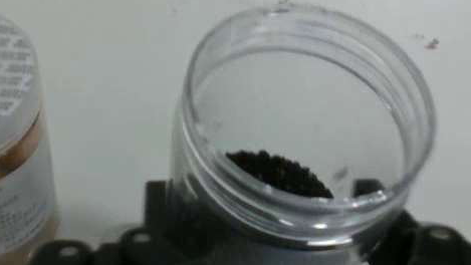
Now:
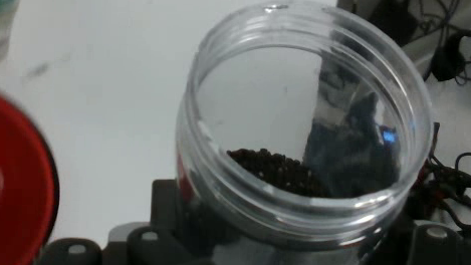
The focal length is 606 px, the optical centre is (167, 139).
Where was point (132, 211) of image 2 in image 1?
out of view
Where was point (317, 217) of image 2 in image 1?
moved
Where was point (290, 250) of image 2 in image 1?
moved
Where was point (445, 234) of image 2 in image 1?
on the gripper
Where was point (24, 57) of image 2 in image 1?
out of view
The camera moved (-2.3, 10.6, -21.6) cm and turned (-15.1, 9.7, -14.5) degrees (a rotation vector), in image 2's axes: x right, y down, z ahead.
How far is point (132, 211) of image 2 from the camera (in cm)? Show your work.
Same point in image 1: out of view, so can't triangulate
Depth ~ 46.7 cm
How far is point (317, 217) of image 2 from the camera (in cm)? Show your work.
Same point in image 1: it moved, so can't triangulate
Depth ~ 14.7 cm
